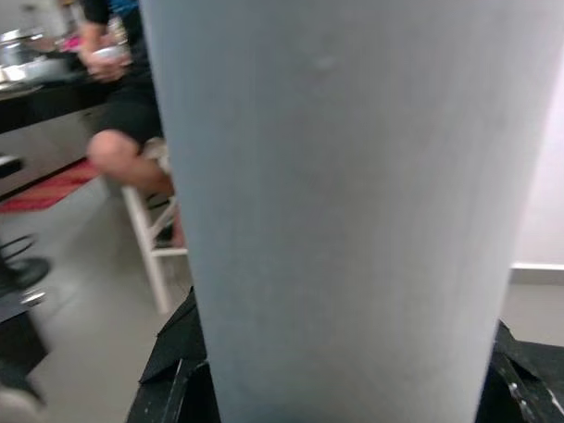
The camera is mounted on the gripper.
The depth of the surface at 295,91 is 4.2 centimeters.
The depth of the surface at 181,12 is 4.2 centimeters.
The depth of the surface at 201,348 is 6.7 centimeters.
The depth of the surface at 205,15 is 4.1 centimeters.
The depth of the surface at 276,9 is 3.9 centimeters.
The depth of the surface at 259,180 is 4.7 centimeters.
